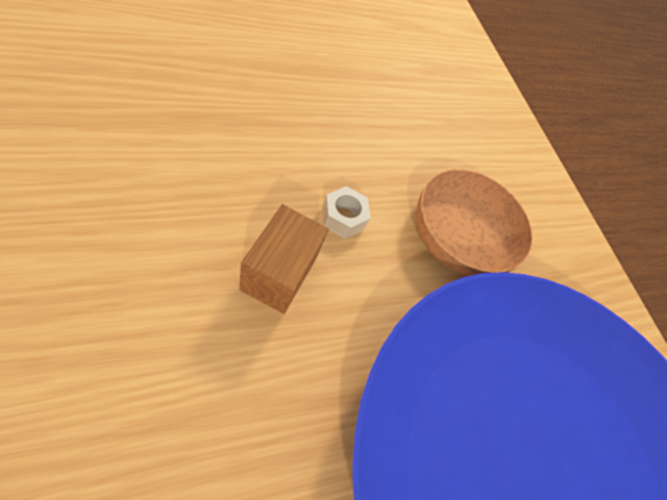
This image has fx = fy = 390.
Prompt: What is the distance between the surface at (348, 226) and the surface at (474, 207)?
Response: approx. 12.8 centimetres

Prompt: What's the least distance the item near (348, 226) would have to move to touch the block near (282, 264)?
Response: approx. 2.7 centimetres

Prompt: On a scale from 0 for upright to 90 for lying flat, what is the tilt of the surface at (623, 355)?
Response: approx. 57 deg

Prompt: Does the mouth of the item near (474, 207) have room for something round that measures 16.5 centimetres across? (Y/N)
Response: N

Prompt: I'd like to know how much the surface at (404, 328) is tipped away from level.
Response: approx. 41 deg

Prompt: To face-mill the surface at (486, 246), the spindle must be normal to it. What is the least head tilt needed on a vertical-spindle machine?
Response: approx. 0 deg

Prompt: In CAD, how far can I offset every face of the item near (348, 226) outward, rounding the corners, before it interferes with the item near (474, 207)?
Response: approx. 3.9 centimetres

